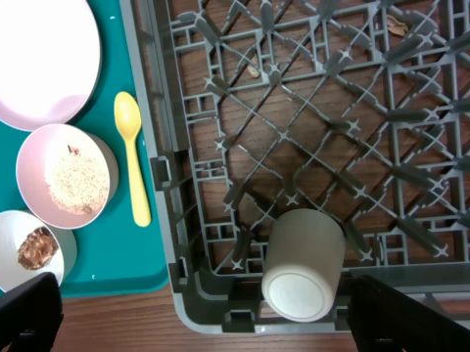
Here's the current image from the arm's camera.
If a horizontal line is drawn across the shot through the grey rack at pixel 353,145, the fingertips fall below it.
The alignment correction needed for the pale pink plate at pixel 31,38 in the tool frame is 21.1 cm left and 6.3 cm up.
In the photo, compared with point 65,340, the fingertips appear higher.
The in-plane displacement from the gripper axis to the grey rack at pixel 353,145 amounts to 15.0 cm right and 3.4 cm down.
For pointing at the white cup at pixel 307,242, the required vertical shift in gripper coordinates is down.
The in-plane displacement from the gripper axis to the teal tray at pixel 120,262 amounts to 10.9 cm left and 20.3 cm down.
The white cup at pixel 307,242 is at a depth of 26.8 cm.
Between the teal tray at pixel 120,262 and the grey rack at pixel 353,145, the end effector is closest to the grey rack.
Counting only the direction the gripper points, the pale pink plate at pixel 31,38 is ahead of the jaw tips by 34.3 cm.
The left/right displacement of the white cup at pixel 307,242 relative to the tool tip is 8.7 cm right.
